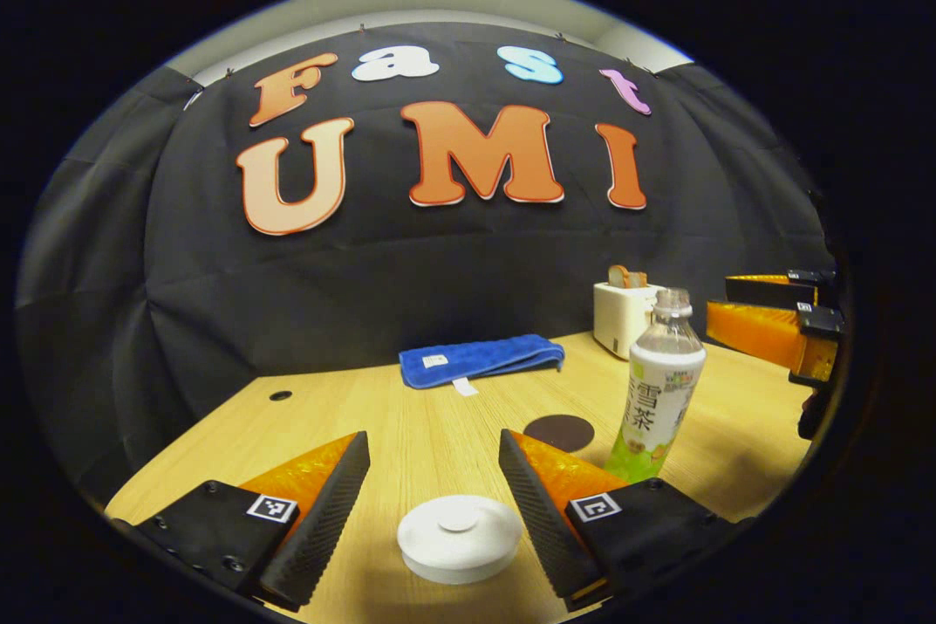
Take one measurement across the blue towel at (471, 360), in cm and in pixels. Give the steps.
Real span ~ 36.1 cm
Opposite edges: (401, 371), (563, 348)
Span in the image = sqrt((563 - 401)**2 + (371 - 348)**2) = 164 px
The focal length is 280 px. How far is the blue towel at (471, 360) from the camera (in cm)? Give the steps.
Distance = focal length * real span / span in the image = 280 * 36.1 / 164 = 61.6 cm
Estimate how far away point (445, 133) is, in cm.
50.2
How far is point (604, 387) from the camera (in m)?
0.417
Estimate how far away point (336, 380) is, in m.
0.635
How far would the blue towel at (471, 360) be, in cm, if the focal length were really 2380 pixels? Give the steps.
Distance = focal length * real span / span in the image = 2380 * 36.1 / 164 = 523.9 cm
